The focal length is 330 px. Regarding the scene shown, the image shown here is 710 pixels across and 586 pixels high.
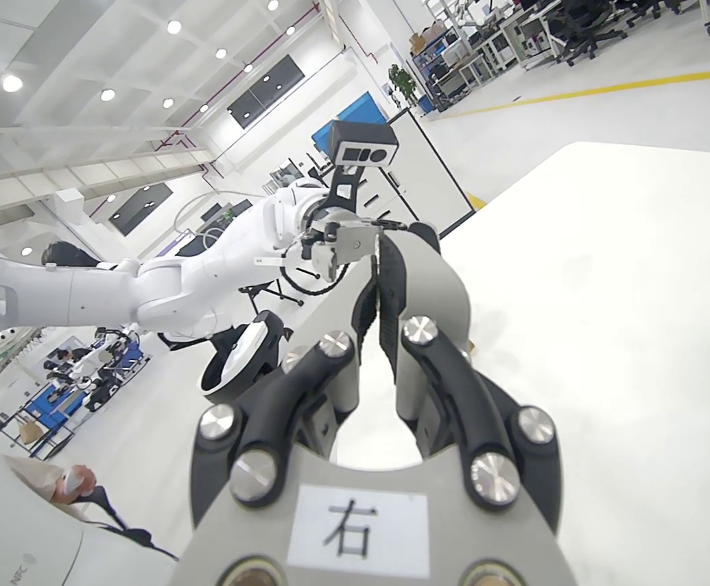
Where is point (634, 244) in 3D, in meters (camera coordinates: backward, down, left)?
(-0.331, -0.051, -0.304)

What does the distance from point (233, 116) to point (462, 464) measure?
274.14 inches

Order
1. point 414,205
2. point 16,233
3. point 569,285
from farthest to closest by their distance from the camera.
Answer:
1. point 16,233
2. point 414,205
3. point 569,285

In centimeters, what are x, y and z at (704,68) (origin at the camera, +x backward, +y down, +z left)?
(-157.8, -131.7, -210.0)

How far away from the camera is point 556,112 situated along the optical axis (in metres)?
2.640

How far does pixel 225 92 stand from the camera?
561.2 cm

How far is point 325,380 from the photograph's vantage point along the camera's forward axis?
3.23 inches

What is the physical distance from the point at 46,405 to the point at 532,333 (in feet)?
20.200

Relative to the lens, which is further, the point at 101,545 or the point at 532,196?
the point at 532,196

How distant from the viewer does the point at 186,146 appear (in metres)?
5.863

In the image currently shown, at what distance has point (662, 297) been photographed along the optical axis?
27.4 centimetres

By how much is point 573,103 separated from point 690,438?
337.6 cm

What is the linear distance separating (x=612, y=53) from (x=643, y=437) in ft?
13.824

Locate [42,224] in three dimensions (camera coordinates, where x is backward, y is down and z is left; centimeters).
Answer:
(-422.6, -89.6, 423.6)

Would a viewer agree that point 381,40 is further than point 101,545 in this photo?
Yes

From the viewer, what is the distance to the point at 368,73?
18.360 ft

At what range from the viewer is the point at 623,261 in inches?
12.92

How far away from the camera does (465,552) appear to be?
2.11 inches

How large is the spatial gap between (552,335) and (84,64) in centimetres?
519.9

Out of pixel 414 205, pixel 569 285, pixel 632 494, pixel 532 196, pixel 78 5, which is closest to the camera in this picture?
pixel 632 494

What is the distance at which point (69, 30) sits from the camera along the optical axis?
2.802m

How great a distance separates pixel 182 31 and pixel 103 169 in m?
2.494

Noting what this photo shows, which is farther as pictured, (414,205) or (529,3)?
(529,3)
